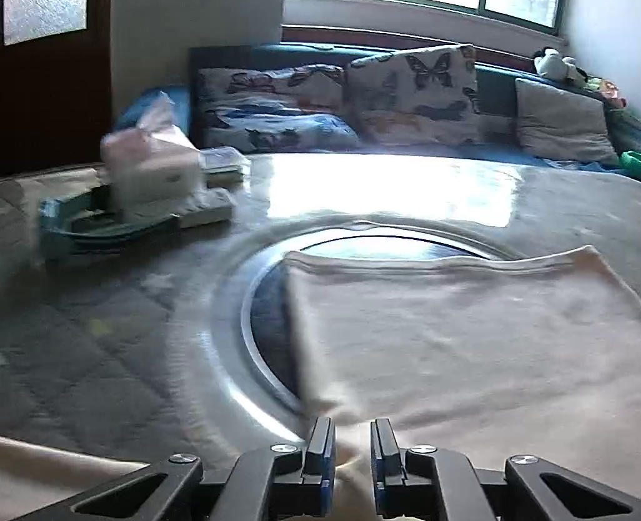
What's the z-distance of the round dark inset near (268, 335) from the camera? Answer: 0.281 m.
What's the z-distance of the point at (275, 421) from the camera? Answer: 0.221 m.
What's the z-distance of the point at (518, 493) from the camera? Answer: 0.078 m.
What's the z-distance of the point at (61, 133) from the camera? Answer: 2.028 m.
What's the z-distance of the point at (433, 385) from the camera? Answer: 0.245 m.
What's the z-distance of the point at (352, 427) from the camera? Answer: 0.214 m.
